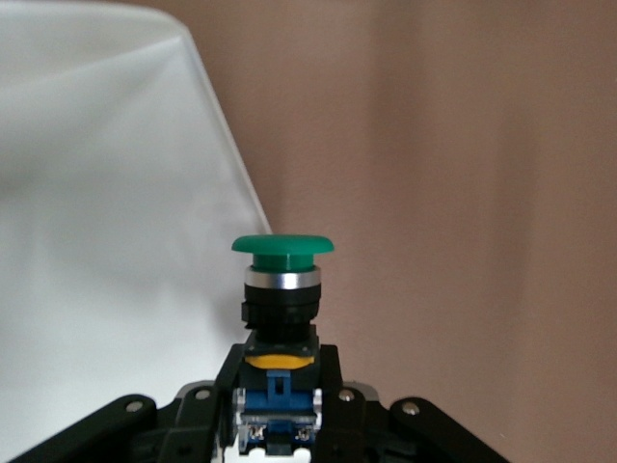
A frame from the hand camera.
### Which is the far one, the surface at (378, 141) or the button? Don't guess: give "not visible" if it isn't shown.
surface at (378, 141)

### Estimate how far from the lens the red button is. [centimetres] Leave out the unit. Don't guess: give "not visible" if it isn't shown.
not visible

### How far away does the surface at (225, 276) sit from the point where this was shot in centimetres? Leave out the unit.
25.2

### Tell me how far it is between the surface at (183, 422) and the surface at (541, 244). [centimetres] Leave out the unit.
32.5

